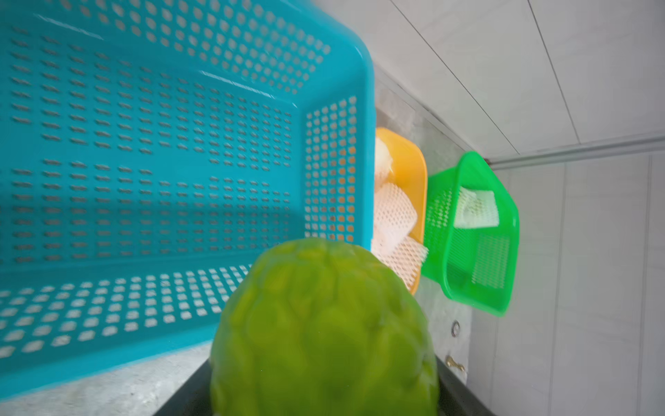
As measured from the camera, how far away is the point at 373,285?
2.69 inches

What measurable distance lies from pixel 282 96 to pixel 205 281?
22.2 cm

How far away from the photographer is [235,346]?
60mm

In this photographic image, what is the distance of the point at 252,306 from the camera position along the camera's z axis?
64mm

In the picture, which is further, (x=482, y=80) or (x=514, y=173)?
(x=514, y=173)

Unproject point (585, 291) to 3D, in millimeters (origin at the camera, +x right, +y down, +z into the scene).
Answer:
(633, 163, 558)

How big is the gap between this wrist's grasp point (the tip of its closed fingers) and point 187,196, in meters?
0.211

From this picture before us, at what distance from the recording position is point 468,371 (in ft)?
2.366

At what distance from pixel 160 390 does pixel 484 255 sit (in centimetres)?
73.0

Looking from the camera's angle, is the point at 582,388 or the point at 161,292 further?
the point at 582,388

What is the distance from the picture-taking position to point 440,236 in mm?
400

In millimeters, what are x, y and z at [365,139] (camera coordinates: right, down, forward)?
(46, -80, 251)

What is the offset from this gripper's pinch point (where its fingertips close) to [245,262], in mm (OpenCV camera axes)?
(-88, -4, 168)

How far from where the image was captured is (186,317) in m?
0.167

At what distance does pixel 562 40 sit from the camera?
0.340m

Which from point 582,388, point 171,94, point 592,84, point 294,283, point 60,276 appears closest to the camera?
point 294,283

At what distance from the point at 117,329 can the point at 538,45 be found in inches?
23.47

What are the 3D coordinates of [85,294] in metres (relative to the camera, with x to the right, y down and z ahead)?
(-0.175, 0.052, 0.171)

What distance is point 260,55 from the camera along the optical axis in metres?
0.236

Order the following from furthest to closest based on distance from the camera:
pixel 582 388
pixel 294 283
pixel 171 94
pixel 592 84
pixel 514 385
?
pixel 514 385, pixel 582 388, pixel 592 84, pixel 171 94, pixel 294 283

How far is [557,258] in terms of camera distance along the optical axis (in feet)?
1.978

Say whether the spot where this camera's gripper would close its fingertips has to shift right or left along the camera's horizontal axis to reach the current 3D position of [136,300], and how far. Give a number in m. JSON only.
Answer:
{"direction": "left", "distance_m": 0.140}

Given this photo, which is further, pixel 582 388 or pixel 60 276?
pixel 582 388

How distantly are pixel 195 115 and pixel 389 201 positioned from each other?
10.59 inches

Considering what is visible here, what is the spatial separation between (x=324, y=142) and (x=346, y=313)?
0.835 ft

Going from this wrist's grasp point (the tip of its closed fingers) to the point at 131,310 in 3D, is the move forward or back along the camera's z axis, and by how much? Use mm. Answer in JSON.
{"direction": "forward", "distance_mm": 68}

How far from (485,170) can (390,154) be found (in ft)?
0.767
